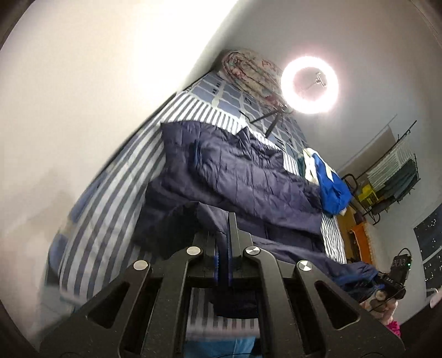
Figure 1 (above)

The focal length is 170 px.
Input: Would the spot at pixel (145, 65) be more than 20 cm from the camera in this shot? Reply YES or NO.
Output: YES
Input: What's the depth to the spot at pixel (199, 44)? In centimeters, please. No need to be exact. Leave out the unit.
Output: 46
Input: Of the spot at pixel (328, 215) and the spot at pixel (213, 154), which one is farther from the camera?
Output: spot at pixel (328, 215)
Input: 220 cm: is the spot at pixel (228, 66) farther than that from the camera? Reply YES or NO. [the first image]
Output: NO
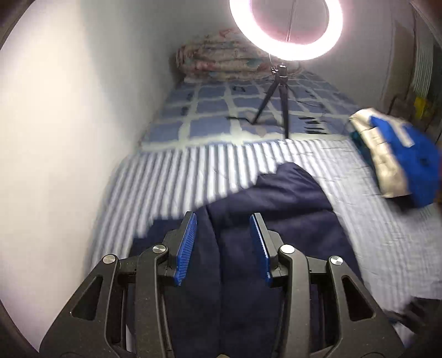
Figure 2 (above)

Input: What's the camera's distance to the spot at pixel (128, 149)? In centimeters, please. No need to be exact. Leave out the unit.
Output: 43
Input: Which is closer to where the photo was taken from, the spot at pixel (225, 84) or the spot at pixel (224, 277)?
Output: spot at pixel (224, 277)
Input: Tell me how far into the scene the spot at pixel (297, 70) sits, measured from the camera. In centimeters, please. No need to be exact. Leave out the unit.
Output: 74
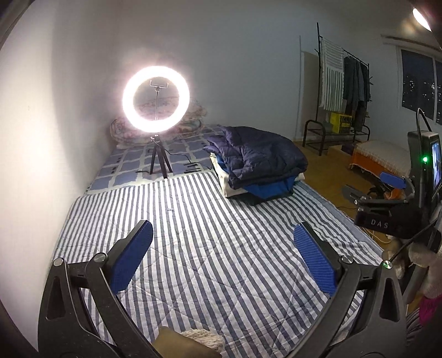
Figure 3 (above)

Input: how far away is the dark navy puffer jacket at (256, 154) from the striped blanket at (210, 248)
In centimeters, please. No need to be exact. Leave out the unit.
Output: 31
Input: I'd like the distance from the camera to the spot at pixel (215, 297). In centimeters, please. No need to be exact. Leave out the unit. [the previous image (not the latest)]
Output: 17
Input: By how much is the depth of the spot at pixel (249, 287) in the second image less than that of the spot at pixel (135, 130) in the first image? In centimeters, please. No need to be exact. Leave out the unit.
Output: 24
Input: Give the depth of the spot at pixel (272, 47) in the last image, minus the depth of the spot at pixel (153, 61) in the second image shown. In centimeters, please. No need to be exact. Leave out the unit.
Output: 95
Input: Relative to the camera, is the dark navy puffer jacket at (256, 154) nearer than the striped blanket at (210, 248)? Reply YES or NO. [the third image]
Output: NO
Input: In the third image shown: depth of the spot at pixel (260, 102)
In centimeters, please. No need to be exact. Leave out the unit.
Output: 177
